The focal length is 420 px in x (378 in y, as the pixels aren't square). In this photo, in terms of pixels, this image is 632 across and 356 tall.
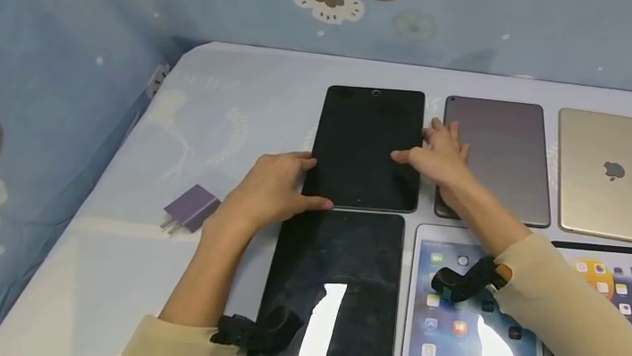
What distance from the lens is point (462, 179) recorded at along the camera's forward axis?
385 millimetres

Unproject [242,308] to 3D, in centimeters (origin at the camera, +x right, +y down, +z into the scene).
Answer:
(-6.8, 14.0, 44.1)

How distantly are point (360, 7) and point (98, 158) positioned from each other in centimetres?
38.7

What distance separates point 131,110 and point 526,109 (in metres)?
0.533

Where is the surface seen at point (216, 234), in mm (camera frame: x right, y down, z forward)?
(-82, 54, 393)

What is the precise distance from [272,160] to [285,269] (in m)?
0.136

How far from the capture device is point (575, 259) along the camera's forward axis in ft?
1.348

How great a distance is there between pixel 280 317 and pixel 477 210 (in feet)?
0.692

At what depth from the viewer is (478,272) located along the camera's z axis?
0.372m

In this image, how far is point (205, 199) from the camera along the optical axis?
0.498 m

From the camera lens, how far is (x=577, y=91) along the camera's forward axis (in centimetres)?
53.8

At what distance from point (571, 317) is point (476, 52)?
1.323 ft

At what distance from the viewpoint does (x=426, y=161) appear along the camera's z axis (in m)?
0.412

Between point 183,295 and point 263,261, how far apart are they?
100 millimetres

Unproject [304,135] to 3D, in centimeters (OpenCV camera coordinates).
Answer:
(-1.4, -6.0, 55.1)

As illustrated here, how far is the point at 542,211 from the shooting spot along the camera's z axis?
446mm

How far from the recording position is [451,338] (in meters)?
0.394

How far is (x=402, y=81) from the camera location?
58.6 centimetres
